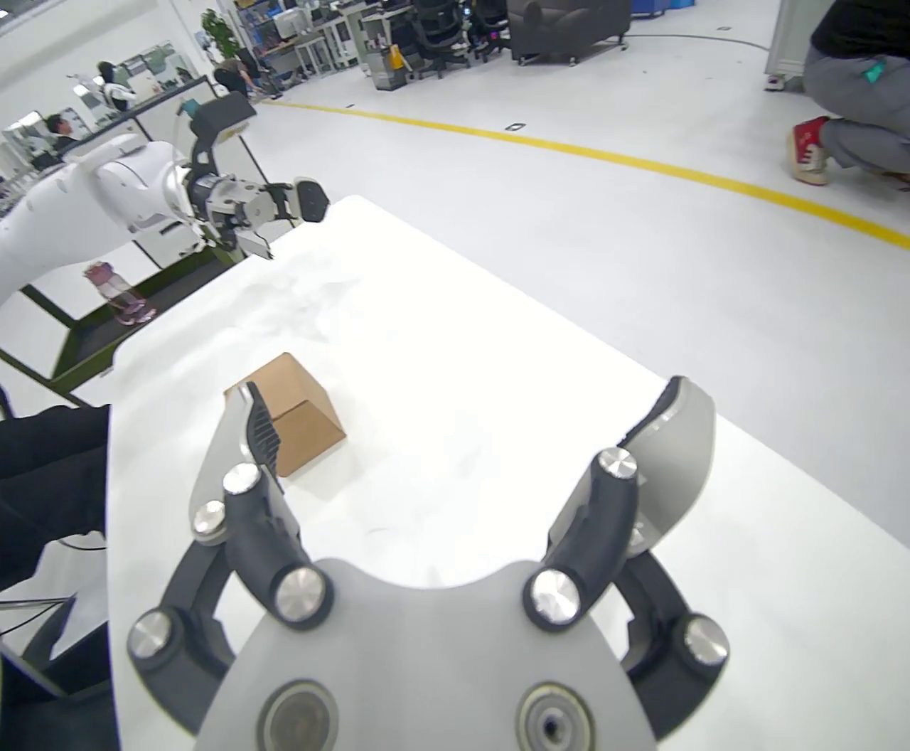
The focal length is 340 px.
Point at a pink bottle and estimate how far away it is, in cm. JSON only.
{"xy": [131, 309], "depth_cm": 84.2}
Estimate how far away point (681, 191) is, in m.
1.491
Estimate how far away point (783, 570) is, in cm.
21.0
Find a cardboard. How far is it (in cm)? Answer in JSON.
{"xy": [301, 410], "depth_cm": 32.2}
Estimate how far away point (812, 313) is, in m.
0.966
